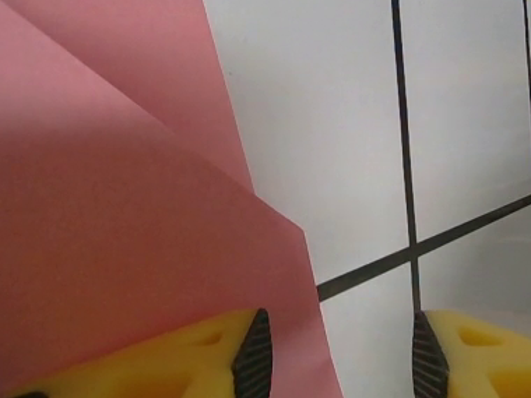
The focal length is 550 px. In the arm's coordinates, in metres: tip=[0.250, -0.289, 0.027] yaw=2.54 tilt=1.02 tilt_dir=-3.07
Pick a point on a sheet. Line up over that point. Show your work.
Sheet: pixel (56, 186)
Where the gripper would land: (268, 319)
Offset right in the image ~ -0.041 m
Offset up in the image ~ 0.024 m
Image right, in the arm's axes = (cos(yaw), sin(yaw)) = (cos(2.54), sin(2.54)) = (-0.824, 0.566)
Image up, in the arm's axes = (-sin(yaw), cos(yaw)) = (-0.566, -0.824)
Move = offset right * image right + offset up * image up = -0.041 * (-0.824, 0.566) + 0.024 * (-0.566, -0.824) = (0.020, -0.043) m
Goal = tip + move = (0.250, -0.289) + (0.020, -0.043) = (0.270, -0.332) m
Length of the move = sqrt(0.020**2 + (-0.043)**2) = 0.047 m
Lined up before moving (within 0.02 m)? 0.047 >= 0.02, so no
